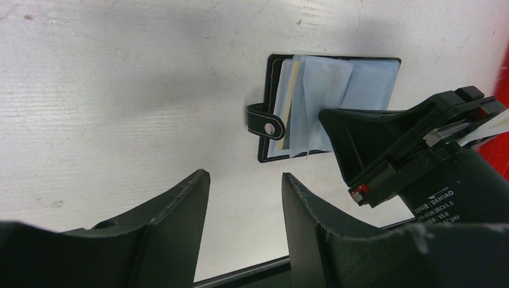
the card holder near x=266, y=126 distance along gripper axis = 63 millimeters
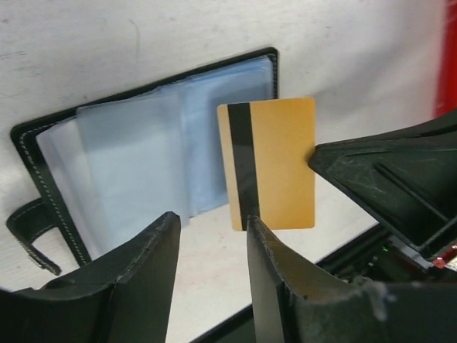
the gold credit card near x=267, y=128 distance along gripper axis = 62 millimeters
